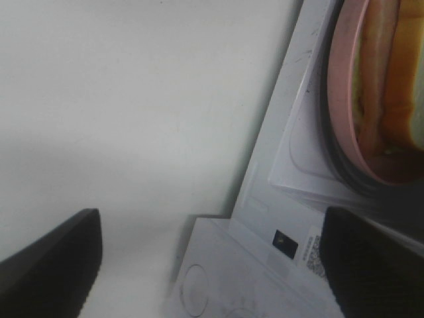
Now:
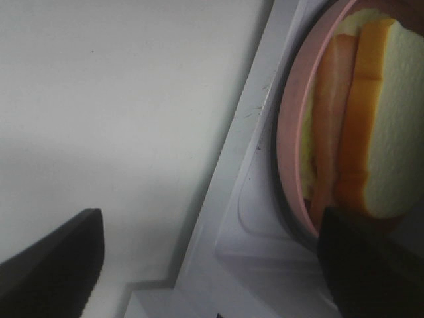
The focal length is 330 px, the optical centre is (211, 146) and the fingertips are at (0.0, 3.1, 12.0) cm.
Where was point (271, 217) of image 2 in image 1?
[319, 158]
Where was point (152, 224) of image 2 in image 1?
[209, 163]
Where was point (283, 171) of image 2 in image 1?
[334, 105]
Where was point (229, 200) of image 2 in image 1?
[281, 137]
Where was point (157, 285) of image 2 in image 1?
[215, 216]
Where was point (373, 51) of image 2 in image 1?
out of view
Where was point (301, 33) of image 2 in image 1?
out of view
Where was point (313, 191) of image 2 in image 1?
[359, 129]
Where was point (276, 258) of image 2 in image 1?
[324, 194]
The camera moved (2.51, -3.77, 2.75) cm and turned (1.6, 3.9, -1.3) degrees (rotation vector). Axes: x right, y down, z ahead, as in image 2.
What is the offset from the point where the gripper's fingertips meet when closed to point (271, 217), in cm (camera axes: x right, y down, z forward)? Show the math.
Same point in image 1: (319, 158)
Lens distortion: small
Without the rotation = (319, 158) rotated by (-1.6, -3.9, 1.3) degrees = (294, 169)
Parallax in y = 169 - 217 = -48 px
Pixels from centre = 169 - 146 = 23 px
Depth = (focal length · move down - pixels from centre · move ahead) / parallax = (330 · (-3.77) - 23 · 2.75) / (-48) = (-1244.1 - 63.25) / (-48) = -1307.35 / (-48) = 27.2 cm
Right of the camera = (x - centre x) · depth / focal length = (271 - 211) · 27.2 / 330 = 4.9 cm
Down from the camera = (y - centre y) · depth / focal length = (217 - 146) · 27.2 / 330 = 5.9 cm
From the fingertips = (right, down, depth) - fingertips = (4.9, 5.9, 27.2) - (0.0, 3.1, 12.0) = (4.9, 2.8, 15.2) cm
Between the fingers? no
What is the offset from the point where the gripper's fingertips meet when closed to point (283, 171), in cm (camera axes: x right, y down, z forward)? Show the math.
Same point in image 1: (334, 105)
Lens distortion: small
Without the rotation = (334, 105) rotated by (-1.6, -3.9, 1.3) degrees = (309, 118)
Parallax in y = 118 - 171 = -53 px
Pixels from centre = 118 - 146 = -28 px
Depth = (focal length · move down - pixels from centre · move ahead) / parallax = (330 · (-3.77) - (-28) · 2.75) / (-53) = (-1244.1 - (-77)) / (-53) = -1167.1 / (-53) = 22.0 cm
Right of the camera = (x - centre x) · depth / focal length = (283 - 211) · 22.0 / 330 = 4.8 cm
Down from the camera = (y - centre y) · depth / focal length = (171 - 146) · 22.0 / 330 = 1.7 cm
From the fingertips = (right, down, depth) - fingertips = (4.8, 1.7, 22.0) - (0.0, 3.1, 12.0) = (4.8, -1.4, 10.0) cm
Between the fingers? no
